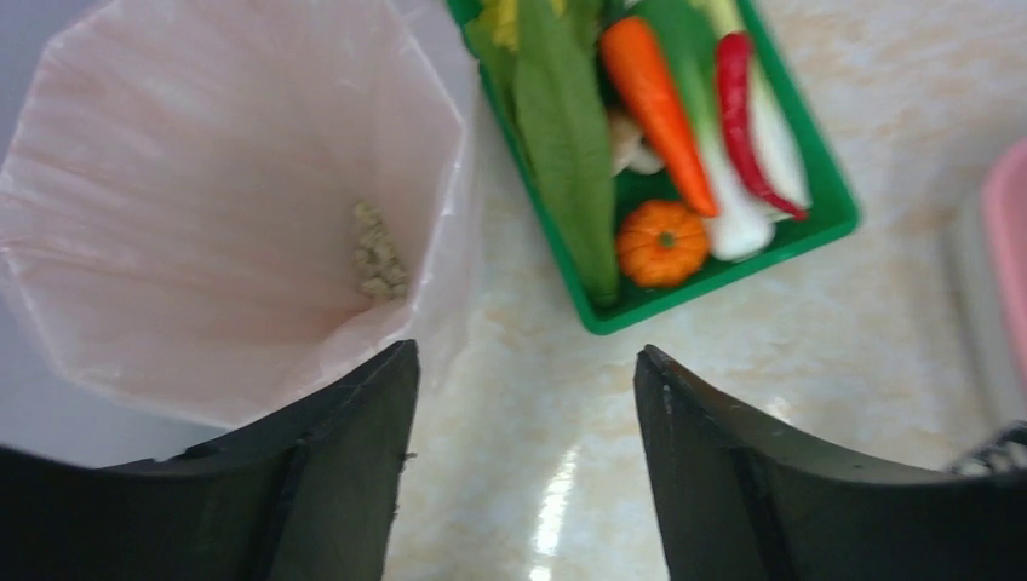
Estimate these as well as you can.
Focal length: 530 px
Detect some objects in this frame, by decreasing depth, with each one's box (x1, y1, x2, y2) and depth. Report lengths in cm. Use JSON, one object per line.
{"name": "brown mushroom", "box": [607, 107, 664, 176], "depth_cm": 44.8}
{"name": "orange pumpkin", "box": [616, 200, 710, 288], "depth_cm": 44.2}
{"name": "green onion", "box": [688, 0, 810, 209], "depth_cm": 43.8}
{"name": "green tray", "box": [448, 0, 859, 335], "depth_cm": 43.7}
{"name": "green onion", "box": [632, 0, 774, 261], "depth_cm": 42.6}
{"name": "red chili pepper", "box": [716, 33, 807, 220], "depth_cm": 41.3}
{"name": "orange carrot", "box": [598, 16, 719, 218], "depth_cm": 41.3}
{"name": "green leafy vegetable", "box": [514, 0, 620, 306], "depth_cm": 40.0}
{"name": "white plastic bag", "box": [0, 0, 481, 427], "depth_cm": 32.4}

